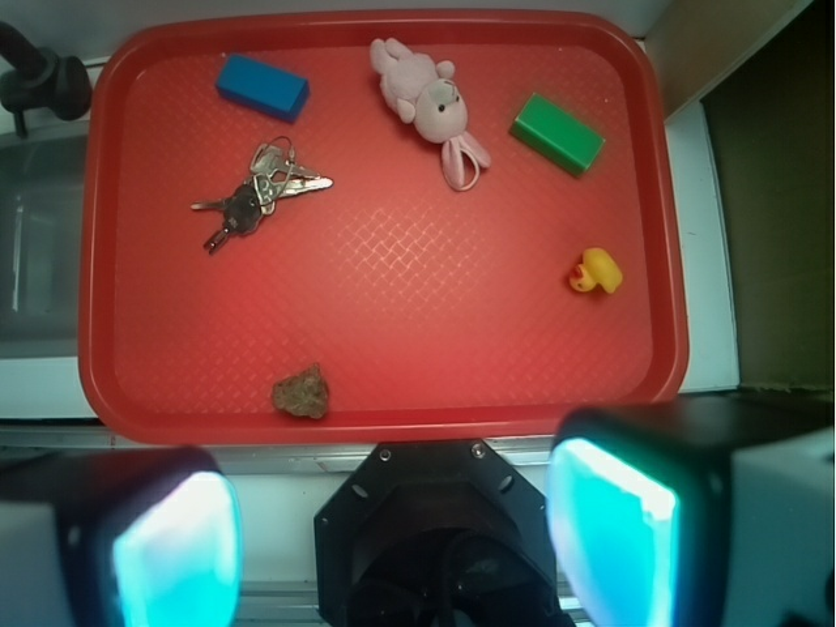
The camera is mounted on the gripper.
Which way would you flick the yellow duck at [594, 273], left or right from the camera's view, to shrink its gap to the pink plush toy at [430, 109]? -> Left.
Which way should I slide the picture under the crop box to centre the blue block at [263, 86], right or left? -> Right.
Suppose a robot labels objects in order along a horizontal pass, and the pink plush toy at [430, 109] gets an earlier label than the brown rock at [301, 392]. Did it start at the left or right? -> Right.
A pointer held at the brown rock at [301, 392] should indicate the yellow duck at [594, 273]. Which way in the image does it aim horizontally, right or left? -> Right.
